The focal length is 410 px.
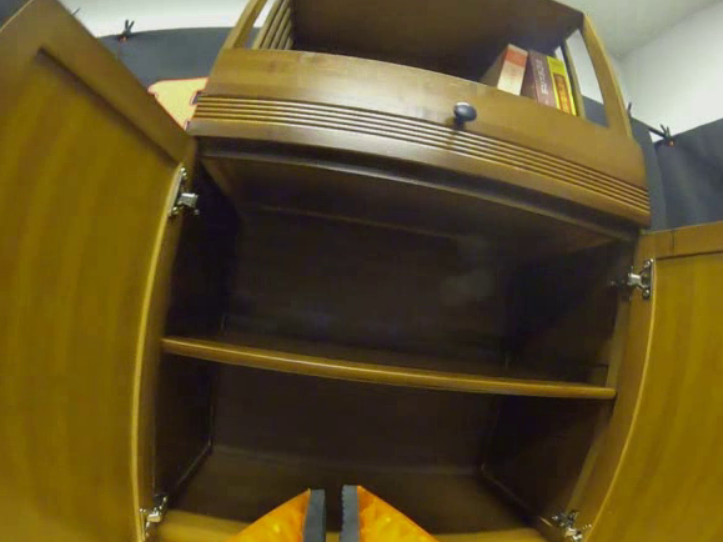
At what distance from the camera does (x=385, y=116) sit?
0.385 metres

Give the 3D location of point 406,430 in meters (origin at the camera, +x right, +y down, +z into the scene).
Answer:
(0.086, 0.327, 0.673)

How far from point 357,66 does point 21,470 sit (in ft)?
1.670

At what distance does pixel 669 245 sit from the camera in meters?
0.347

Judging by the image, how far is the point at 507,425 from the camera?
24.97 inches

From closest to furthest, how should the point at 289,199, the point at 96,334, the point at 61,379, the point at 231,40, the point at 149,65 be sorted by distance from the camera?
the point at 61,379
the point at 96,334
the point at 231,40
the point at 289,199
the point at 149,65

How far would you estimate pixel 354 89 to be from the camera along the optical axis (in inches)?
15.34

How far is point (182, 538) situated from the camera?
12.37 inches

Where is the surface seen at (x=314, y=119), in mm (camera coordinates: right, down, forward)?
(-45, -175, 374)

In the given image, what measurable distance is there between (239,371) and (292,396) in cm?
10.5

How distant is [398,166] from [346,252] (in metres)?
0.301

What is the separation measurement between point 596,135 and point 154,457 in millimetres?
669

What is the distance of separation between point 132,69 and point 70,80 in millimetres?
1000

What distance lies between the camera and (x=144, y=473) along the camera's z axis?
0.297m

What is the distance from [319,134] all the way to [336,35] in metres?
0.600

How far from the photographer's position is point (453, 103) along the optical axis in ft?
1.315

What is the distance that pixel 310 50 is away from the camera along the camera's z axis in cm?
82.2

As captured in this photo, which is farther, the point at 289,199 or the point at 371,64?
the point at 289,199

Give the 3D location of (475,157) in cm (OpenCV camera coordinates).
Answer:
(11.8, -13.4, 38.8)

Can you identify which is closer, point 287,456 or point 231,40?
point 231,40

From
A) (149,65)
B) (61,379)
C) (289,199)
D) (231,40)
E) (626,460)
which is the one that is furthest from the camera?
(149,65)

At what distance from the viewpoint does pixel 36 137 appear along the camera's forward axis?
0.487 ft
